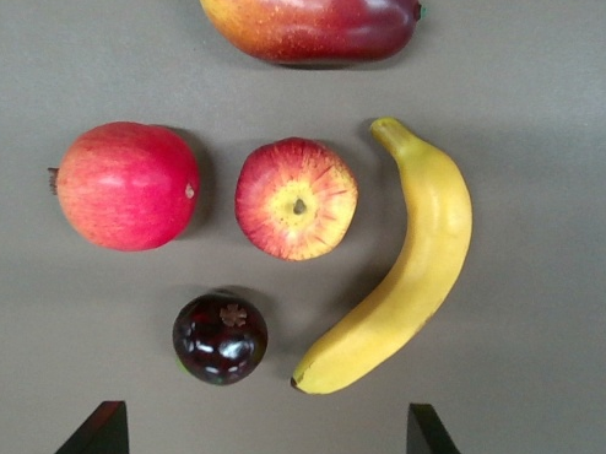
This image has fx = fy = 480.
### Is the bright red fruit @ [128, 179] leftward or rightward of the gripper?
left

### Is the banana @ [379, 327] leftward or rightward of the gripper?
right

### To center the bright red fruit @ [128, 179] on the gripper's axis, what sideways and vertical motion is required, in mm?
79 millimeters left; 91 millimeters up

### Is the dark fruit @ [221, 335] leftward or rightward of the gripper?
left

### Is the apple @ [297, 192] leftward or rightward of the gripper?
right

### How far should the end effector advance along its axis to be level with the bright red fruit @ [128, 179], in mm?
93 millimeters

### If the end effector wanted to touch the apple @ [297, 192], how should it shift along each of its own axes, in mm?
10 millimeters right; 85 millimeters up; 101 millimeters forward

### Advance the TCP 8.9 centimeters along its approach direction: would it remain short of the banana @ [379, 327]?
yes

